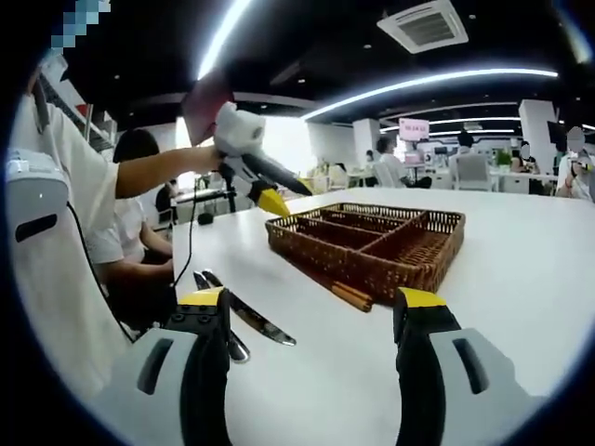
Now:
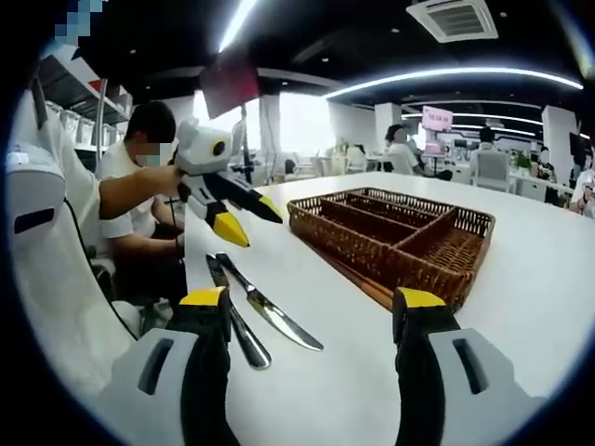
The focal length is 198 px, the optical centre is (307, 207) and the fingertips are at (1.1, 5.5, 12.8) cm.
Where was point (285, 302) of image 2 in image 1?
[262, 306]
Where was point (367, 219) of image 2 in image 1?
[340, 231]
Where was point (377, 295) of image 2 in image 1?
[348, 296]
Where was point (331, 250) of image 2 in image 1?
[305, 261]
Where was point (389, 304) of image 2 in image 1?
[360, 304]
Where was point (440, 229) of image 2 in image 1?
[410, 233]
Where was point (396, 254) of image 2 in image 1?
[360, 257]
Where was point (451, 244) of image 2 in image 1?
[422, 246]
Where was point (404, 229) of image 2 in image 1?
[373, 235]
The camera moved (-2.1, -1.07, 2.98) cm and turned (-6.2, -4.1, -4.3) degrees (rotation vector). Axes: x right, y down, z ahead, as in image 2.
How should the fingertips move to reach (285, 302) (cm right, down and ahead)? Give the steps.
Same point in image 1: (262, 306)
Lens distortion: too large to triangulate
Depth by eye ~ 19.5 cm
Right of the camera ~ -2.4 cm
Down from the camera ~ 10.3 cm
From the fingertips = (right, down, depth) - fingertips = (-2.4, 10.3, 19.5) - (1.1, 5.5, 12.8) = (-3.5, 4.8, 6.7) cm
Between the fingers? no
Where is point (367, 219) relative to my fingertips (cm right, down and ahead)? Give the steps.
Same point in image 1: (340, 231)
Lens distortion: too large to triangulate
Depth by eye ~ 32.8 cm
Right of the camera ~ 10.3 cm
Down from the camera ~ 2.2 cm
From the fingertips = (right, down, depth) - fingertips = (10.3, 2.2, 32.8) - (1.1, 5.5, 12.8) = (9.2, -3.3, 20.0) cm
Between the fingers? no
